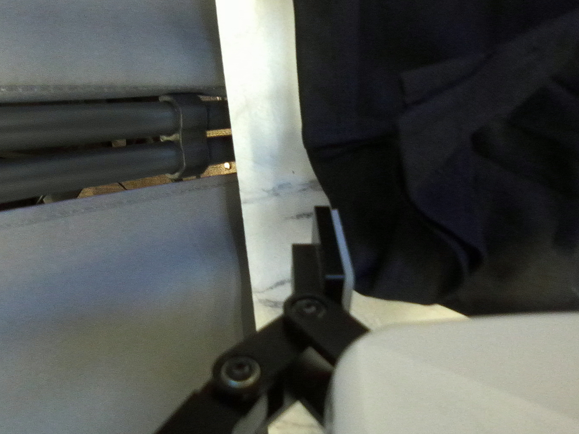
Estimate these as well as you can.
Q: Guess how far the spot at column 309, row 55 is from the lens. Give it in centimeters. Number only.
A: 21.0
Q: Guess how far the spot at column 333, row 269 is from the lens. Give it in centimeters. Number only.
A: 11.0
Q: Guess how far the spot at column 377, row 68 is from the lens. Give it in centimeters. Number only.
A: 19.4
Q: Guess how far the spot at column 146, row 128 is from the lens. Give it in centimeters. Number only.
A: 23.7
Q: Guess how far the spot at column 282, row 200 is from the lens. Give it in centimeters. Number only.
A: 24.7
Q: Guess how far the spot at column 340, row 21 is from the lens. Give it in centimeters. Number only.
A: 19.7
